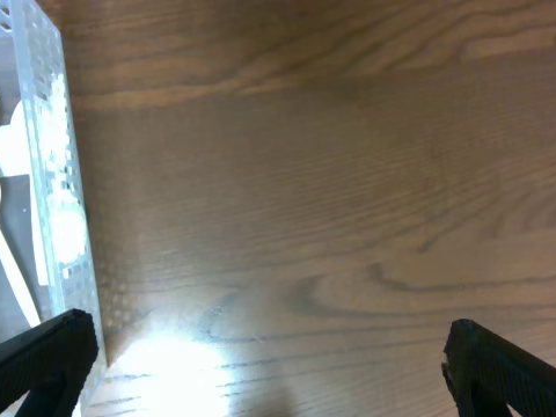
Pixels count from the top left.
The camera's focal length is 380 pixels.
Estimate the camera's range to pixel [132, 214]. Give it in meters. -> 0.341 meters
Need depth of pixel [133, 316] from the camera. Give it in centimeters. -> 34.2 centimeters
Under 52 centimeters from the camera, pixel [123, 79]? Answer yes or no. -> Yes
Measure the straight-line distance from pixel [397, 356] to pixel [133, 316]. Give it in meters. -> 0.254 meters
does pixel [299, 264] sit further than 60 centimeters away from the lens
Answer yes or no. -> No
